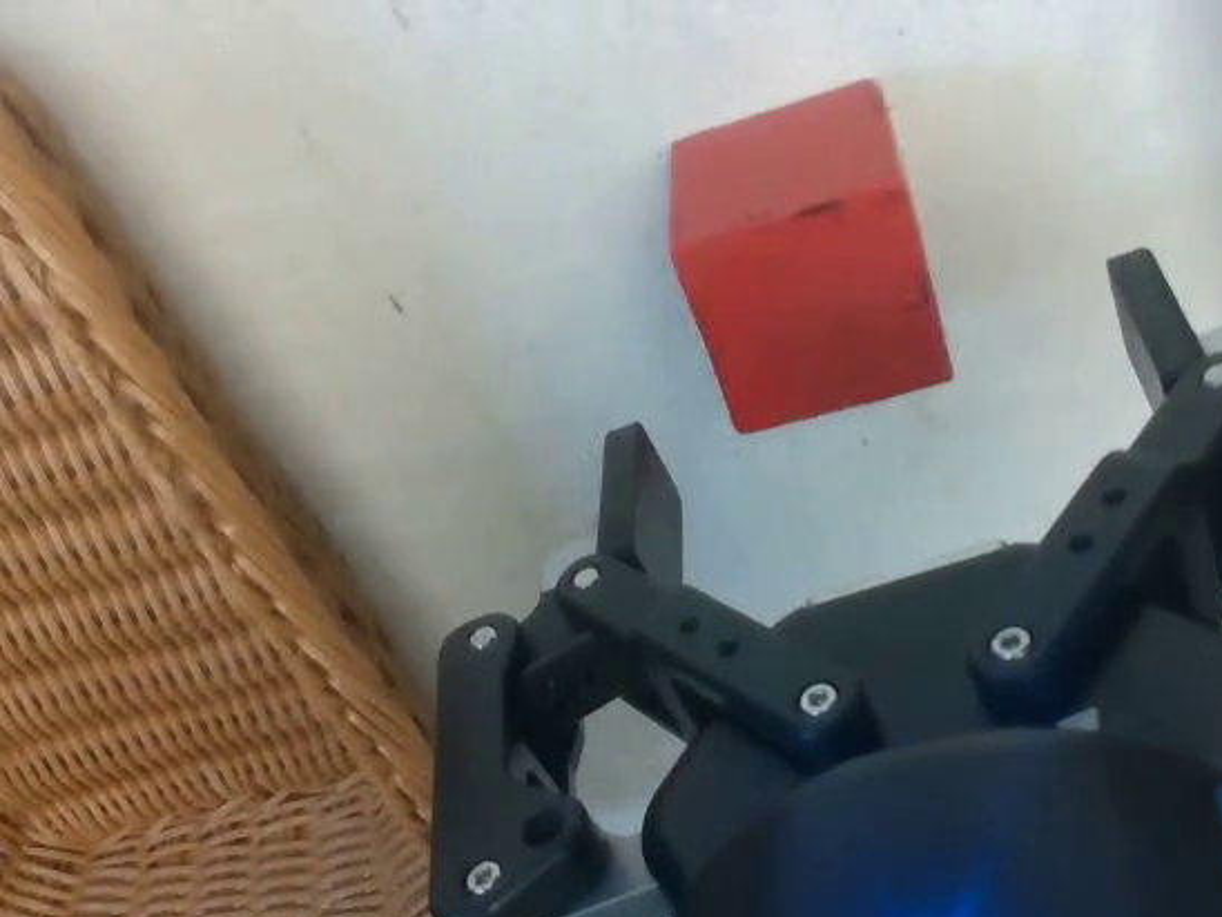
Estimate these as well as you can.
measured depth of the red cube (metres): 0.266
estimated width of the red cube (metres): 0.048
